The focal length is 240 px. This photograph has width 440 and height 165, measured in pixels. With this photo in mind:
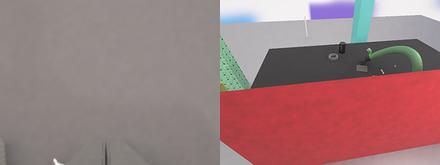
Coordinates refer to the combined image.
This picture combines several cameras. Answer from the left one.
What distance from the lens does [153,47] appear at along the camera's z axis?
0.616 feet

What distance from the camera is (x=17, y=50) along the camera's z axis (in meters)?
0.198

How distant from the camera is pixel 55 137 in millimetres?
148

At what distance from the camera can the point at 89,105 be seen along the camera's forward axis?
6.31 inches

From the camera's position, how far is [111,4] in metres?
0.226

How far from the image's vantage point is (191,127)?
0.474 feet

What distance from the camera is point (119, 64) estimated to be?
0.590ft

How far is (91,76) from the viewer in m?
0.175
